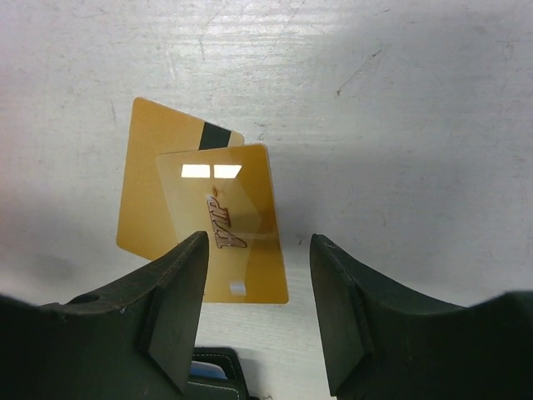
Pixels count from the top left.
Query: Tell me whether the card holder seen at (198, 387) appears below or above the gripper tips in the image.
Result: In the image, the card holder seen at (198, 387) is below the gripper tips.
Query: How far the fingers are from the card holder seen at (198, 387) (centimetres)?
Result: Around 9.9 centimetres, I'd say.
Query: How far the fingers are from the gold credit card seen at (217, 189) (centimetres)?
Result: Around 3.1 centimetres, I'd say.
